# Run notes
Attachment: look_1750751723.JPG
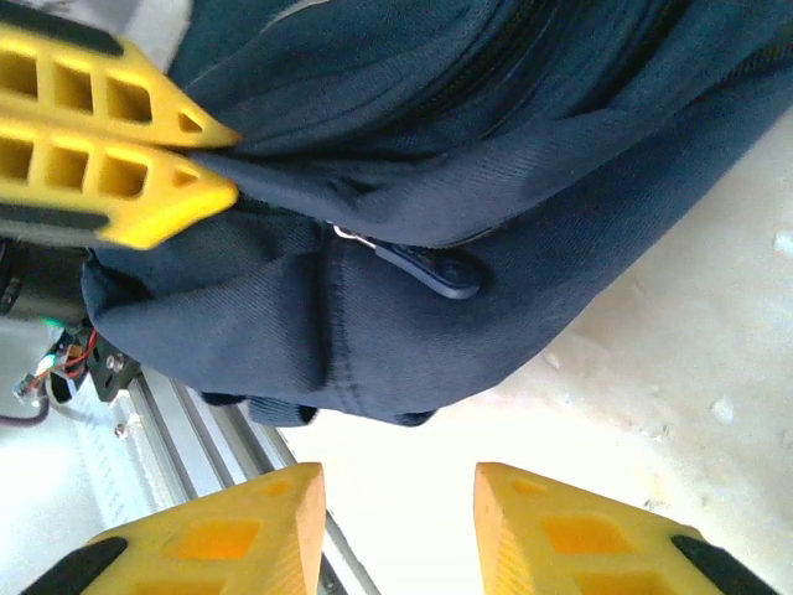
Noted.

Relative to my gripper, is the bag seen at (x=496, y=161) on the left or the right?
Right
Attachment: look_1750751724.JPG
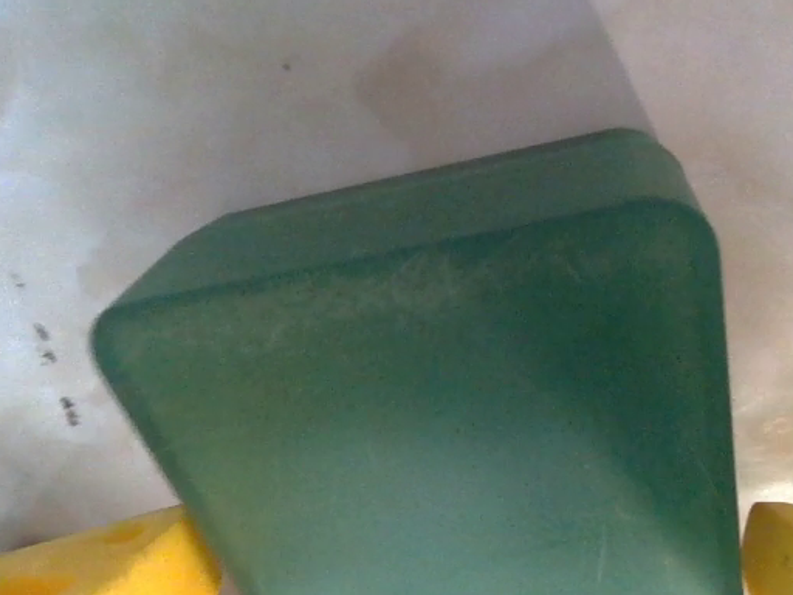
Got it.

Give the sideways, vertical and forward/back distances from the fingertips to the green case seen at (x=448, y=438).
0.4 cm to the left, 2.9 cm up and 1.3 cm back
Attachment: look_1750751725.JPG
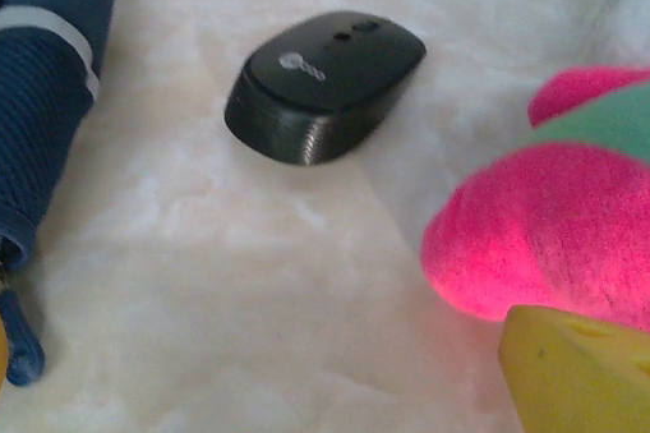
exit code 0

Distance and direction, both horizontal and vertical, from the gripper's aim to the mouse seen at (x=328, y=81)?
2.9 cm to the right and 1.0 cm up
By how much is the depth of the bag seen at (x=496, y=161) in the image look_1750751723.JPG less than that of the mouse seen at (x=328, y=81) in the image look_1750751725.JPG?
8.3 cm
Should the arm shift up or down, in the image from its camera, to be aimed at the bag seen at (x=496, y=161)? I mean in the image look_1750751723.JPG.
Up
